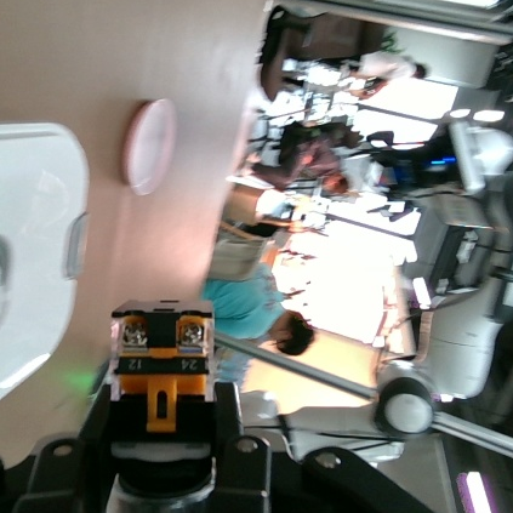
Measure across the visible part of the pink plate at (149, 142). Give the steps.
Physical size ≈ 17.6 cm
Edges: (137, 193), (160, 100)
Size in pixels = √((160 − 137)² + (193 − 100)²) = 96 px
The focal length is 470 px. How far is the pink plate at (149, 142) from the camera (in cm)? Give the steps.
Depth = focal length × physical size / size in pixels = 470 × 17.6 / 96 = 86.2 cm
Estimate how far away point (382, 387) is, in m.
0.919
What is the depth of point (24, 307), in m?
0.397
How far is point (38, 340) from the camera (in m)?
0.436
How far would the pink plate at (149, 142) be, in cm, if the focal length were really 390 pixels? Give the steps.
Depth = focal length × physical size / size in pixels = 390 × 17.6 / 96 = 71.5 cm
